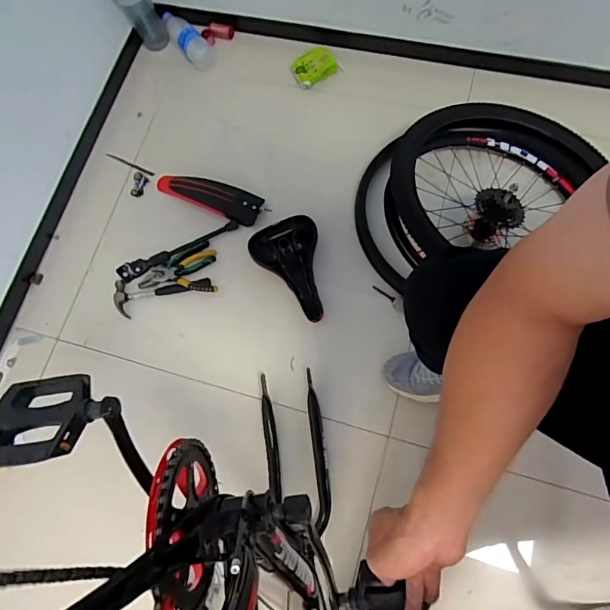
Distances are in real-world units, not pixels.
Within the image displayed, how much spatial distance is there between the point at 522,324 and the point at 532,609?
766 millimetres

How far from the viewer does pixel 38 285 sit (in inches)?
43.10

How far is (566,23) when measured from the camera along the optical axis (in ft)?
2.996

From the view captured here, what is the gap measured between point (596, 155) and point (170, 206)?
99.5 cm

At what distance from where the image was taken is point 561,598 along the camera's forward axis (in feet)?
2.604

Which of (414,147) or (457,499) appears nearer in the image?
(457,499)

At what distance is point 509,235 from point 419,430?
1.485 ft

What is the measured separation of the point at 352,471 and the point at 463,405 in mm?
595

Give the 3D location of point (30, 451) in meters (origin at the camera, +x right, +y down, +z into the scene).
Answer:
(-0.231, 0.124, 0.383)

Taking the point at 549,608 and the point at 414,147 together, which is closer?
the point at 549,608

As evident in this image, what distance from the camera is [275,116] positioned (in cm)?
115.1

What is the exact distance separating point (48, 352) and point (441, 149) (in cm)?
101.8

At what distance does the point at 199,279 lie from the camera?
1.023 meters

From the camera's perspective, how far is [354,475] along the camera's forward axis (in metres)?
0.899

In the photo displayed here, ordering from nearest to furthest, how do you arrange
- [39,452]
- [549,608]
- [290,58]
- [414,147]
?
[39,452] < [549,608] < [414,147] < [290,58]

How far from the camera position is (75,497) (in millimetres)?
851

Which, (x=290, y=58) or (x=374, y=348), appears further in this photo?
(x=290, y=58)

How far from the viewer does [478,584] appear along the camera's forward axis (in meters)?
0.831

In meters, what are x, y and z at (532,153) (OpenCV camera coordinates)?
(0.525, -0.349, 0.983)

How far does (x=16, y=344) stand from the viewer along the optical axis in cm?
104.9

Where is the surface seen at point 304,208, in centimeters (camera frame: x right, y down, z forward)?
(0.1, -22.4, 101.9)

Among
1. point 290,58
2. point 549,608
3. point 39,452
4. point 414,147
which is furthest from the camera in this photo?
point 290,58

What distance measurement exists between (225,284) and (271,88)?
534 millimetres
